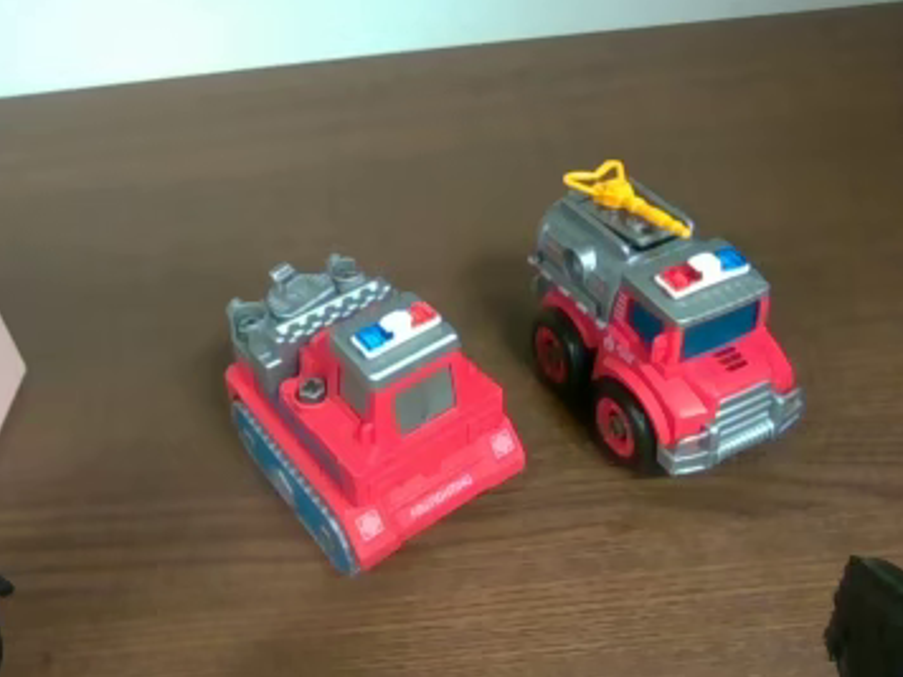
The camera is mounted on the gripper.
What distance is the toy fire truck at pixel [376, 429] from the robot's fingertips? My estimate: 0.143 m.
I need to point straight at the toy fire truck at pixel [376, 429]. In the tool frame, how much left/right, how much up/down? You'd move 0.006 m left and 0.059 m down.
